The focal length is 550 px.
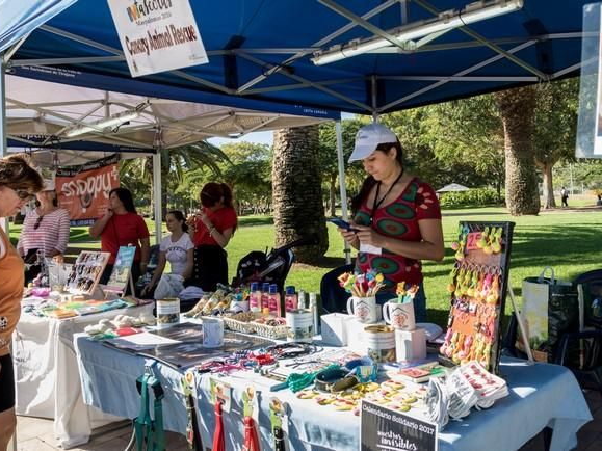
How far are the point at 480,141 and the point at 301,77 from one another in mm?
23601

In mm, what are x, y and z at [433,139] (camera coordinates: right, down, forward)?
(7494, -4871, 31290)

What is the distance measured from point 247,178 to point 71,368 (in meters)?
37.6

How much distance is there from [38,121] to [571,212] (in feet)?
87.6

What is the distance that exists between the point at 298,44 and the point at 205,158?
1759 centimetres

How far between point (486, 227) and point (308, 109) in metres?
3.72

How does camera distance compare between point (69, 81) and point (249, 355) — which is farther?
point (69, 81)

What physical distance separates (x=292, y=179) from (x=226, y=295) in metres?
5.85

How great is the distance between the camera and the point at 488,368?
1.76 meters

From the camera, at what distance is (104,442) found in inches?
125

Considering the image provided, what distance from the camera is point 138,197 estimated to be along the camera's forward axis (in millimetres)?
46488

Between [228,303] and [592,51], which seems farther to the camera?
[228,303]

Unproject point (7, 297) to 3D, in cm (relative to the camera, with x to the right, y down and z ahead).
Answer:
(-120, 29, 222)

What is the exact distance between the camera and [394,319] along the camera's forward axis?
202 centimetres

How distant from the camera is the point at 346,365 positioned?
1.98 meters

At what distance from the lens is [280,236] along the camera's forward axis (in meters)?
8.83

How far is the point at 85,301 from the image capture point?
3473mm

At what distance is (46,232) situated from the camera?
183 inches

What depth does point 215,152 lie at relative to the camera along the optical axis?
72.1 ft

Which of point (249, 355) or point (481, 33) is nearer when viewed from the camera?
point (249, 355)

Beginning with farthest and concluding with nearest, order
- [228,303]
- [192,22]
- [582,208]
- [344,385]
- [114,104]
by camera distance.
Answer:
[582,208]
[114,104]
[228,303]
[192,22]
[344,385]

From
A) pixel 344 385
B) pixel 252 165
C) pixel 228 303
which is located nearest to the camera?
pixel 344 385

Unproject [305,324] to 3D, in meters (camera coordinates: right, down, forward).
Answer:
(0.02, 0.44, 2.45)
